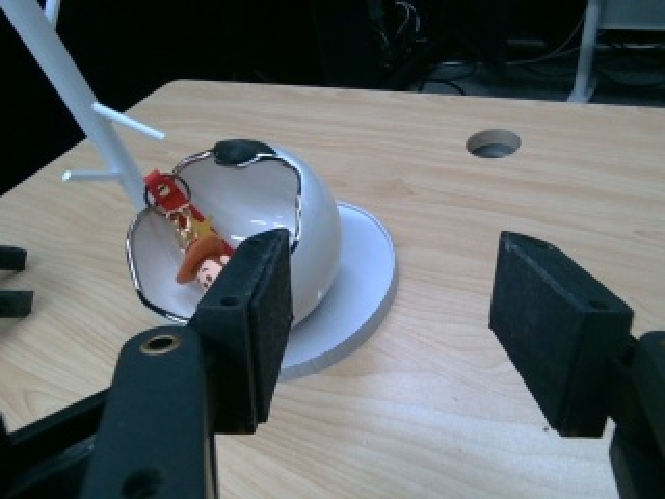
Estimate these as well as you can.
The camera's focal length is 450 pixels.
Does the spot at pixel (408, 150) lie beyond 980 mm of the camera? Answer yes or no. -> no
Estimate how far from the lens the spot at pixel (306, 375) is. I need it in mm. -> about 290 mm
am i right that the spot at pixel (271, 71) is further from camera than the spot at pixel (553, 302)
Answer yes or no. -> yes
